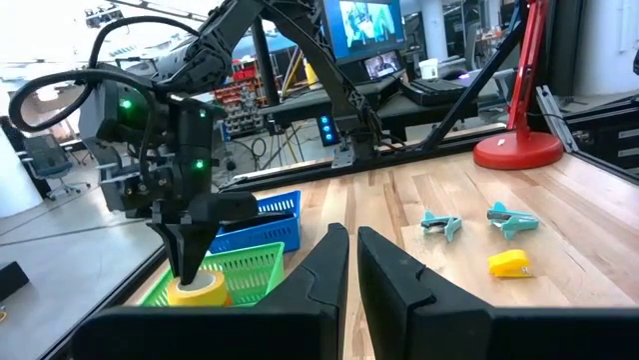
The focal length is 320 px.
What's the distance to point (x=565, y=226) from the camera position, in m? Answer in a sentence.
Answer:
The depth of point (x=565, y=226) is 0.382m.
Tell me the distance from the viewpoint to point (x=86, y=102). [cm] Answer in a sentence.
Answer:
Point (x=86, y=102) has a depth from the camera of 30.8cm.
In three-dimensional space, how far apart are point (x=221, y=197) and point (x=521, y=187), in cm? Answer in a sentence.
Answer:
The 3D distance between point (x=221, y=197) and point (x=521, y=187) comes to 44.7cm.
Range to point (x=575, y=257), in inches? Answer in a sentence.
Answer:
Relative to the camera, point (x=575, y=257) sits at a depth of 12.8in.
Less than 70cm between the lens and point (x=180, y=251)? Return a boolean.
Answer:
true
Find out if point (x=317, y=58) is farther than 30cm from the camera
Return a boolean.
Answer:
true
